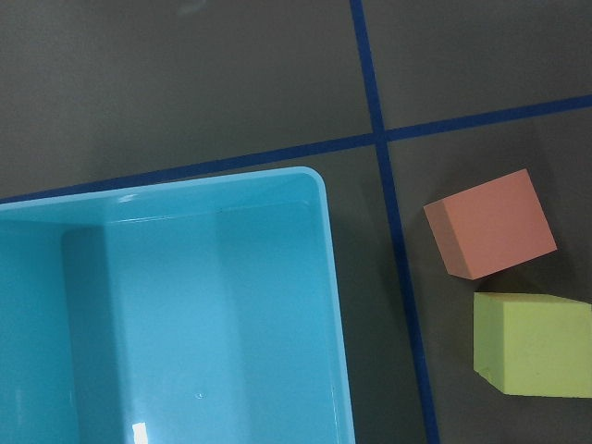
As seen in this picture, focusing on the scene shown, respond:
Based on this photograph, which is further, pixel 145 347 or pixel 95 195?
pixel 145 347

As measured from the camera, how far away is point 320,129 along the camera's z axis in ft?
1.21

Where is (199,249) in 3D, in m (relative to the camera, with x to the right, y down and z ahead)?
(-0.083, 0.022, 0.369)

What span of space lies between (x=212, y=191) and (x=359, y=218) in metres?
0.13

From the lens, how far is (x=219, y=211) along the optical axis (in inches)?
14.52

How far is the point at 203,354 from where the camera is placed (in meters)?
0.36

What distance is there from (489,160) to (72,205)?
32.2 centimetres

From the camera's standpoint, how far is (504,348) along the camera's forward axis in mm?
299

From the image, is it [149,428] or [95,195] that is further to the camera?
[149,428]

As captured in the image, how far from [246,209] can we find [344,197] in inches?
3.33

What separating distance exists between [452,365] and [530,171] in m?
0.17

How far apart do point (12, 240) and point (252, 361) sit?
210mm

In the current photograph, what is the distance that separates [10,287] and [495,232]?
0.36m

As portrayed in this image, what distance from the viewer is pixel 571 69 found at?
35.9 cm

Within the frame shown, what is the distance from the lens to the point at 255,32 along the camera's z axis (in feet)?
1.23

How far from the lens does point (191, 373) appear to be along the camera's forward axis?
365 millimetres

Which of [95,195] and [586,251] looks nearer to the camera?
[95,195]

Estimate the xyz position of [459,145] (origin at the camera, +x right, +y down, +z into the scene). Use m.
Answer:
(0.137, -0.066, 0.361)

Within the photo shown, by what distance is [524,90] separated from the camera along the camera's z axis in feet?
1.18

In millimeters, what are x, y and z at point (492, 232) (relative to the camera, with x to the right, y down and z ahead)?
(139, 6, 303)

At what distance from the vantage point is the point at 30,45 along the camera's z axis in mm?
386
